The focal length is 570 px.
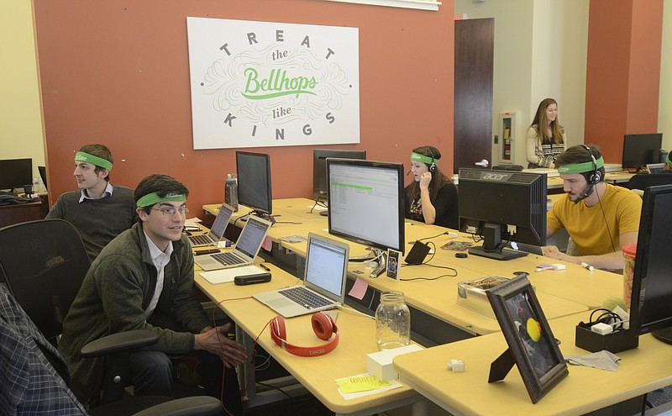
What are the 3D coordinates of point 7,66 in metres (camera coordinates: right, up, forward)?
(-3.85, 1.66, 6.74)

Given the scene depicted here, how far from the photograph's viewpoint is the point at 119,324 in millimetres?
2258

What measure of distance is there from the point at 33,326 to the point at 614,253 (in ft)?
8.36

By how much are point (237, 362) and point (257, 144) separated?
2.72 metres

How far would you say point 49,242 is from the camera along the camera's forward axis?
2430 mm

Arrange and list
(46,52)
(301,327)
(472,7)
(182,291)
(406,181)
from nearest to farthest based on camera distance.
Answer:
(301,327) → (182,291) → (46,52) → (406,181) → (472,7)

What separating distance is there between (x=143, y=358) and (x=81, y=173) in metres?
1.85

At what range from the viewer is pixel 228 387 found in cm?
266

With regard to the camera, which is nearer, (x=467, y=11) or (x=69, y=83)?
(x=69, y=83)

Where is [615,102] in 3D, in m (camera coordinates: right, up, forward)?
(3.49, 1.31, 7.18)

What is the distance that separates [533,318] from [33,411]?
1.13 m

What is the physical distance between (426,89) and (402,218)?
11.4ft

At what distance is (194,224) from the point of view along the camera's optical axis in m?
4.26

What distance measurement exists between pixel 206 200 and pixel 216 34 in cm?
133

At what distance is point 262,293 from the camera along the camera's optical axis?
2494mm

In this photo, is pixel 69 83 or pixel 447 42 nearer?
pixel 69 83

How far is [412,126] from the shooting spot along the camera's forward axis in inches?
217

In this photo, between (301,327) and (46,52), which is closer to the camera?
(301,327)

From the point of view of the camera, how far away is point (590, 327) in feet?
5.31

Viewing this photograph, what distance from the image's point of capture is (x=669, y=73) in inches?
284

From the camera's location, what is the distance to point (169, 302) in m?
2.64

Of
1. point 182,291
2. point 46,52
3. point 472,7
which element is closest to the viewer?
point 182,291

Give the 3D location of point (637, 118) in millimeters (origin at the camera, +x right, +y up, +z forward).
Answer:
(3755, 1107, 7148)
